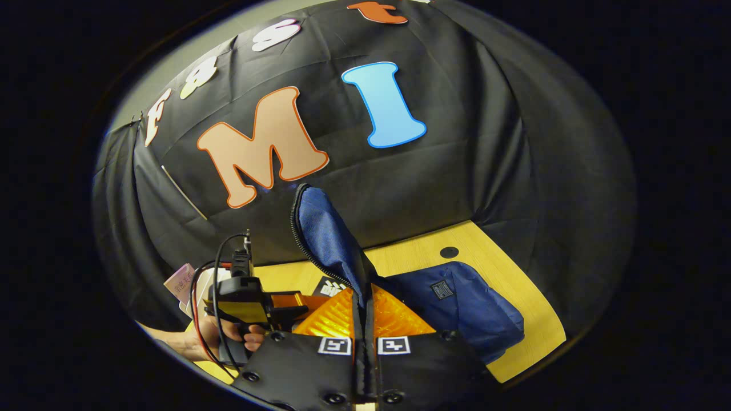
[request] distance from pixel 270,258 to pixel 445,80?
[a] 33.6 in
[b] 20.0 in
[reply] [a]
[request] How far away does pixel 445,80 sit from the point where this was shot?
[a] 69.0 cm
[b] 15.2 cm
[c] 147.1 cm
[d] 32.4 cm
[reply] [d]
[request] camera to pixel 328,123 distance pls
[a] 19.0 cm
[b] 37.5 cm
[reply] [b]
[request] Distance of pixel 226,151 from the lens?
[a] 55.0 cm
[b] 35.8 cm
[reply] [b]
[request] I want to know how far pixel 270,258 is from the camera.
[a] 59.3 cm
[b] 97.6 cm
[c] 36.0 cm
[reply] [a]
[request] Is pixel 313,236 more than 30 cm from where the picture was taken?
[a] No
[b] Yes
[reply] [a]
